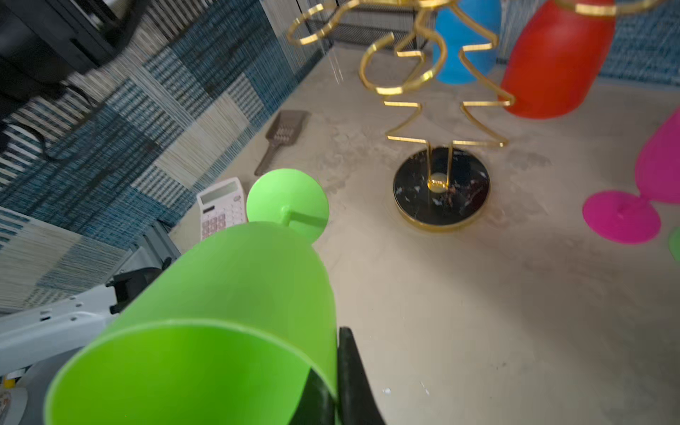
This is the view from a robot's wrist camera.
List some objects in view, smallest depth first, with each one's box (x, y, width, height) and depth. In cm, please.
- white calculator: [197, 177, 49, 63]; 55.4 cm
- brown spatula: [254, 110, 55, 66]; 63.1 cm

